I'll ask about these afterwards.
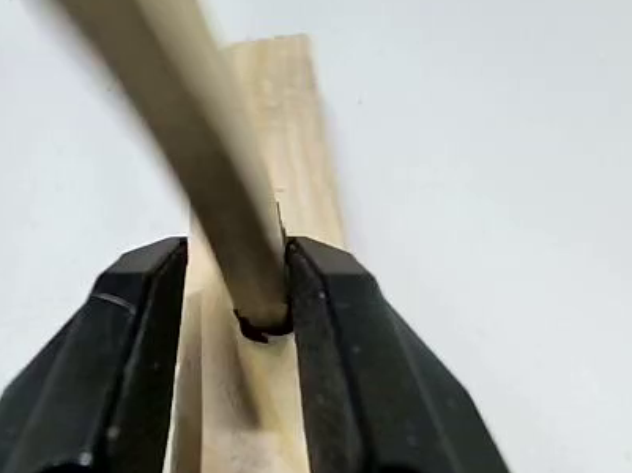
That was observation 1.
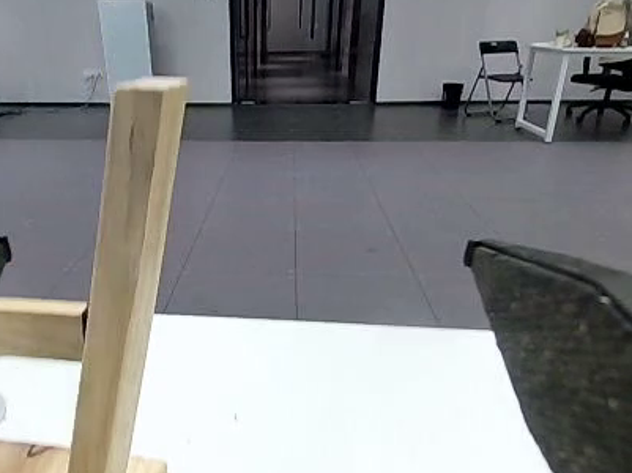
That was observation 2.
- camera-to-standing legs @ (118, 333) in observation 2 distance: 178mm
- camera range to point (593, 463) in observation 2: 70mm
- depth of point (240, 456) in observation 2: 300mm
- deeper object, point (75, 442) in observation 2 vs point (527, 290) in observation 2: point (75, 442) in observation 2
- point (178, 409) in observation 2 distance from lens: 329mm
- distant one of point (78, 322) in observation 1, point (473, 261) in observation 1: point (473, 261) in observation 1
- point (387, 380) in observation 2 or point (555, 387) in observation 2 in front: point (555, 387) in observation 2
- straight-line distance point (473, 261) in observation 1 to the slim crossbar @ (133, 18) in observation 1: 110mm
